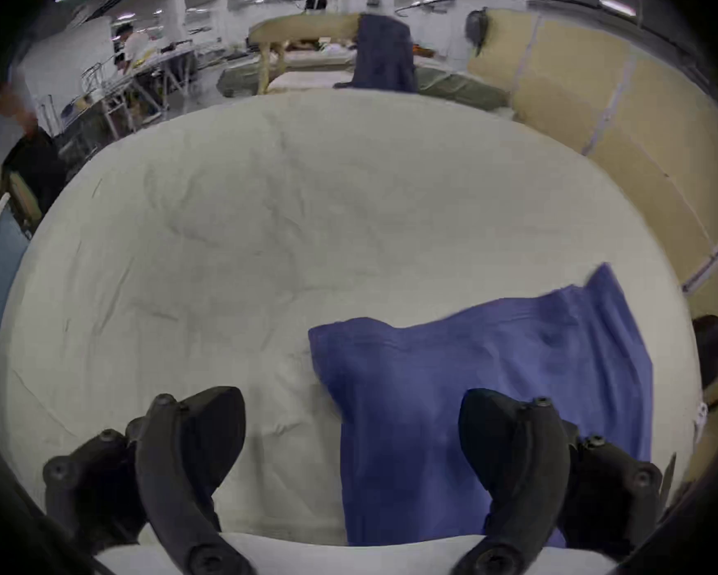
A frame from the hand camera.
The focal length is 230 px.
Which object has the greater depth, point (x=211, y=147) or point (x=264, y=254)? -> point (x=211, y=147)
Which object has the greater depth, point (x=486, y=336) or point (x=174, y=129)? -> point (x=174, y=129)
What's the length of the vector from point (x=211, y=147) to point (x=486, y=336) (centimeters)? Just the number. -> 43
